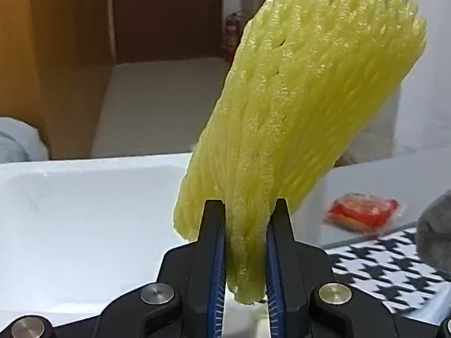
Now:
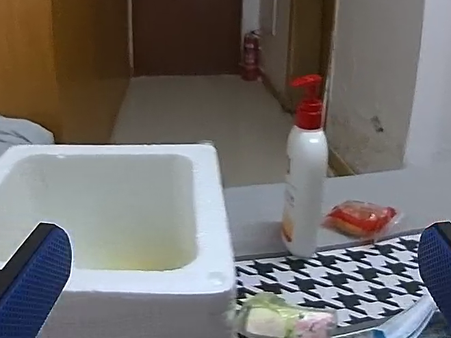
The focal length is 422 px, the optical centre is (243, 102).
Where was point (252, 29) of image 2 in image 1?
[233, 10]
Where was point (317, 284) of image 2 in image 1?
hidden
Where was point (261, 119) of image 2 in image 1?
hidden
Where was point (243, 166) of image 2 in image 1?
hidden
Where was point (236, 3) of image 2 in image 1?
out of view
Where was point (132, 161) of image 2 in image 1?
[125, 175]
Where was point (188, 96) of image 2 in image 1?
[172, 81]
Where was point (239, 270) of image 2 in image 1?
hidden
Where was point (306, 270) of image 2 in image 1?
hidden
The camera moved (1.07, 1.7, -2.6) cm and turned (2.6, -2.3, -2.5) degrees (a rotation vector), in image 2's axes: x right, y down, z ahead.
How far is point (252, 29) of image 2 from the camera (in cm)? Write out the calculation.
Match in image 1: (233, 10)
Lens distortion: small
Without the rotation = (233, 10) rotated by (-2.6, 2.3, 2.5) degrees = (254, 30)
Disparity in x = 254 - 252 = 2 px, too small to triangulate
Depth by eye ≈ 398.4 cm
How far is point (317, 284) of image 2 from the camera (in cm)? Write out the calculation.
Match in image 1: hidden, so can't triangulate
Depth by eye ≈ 40.5 cm
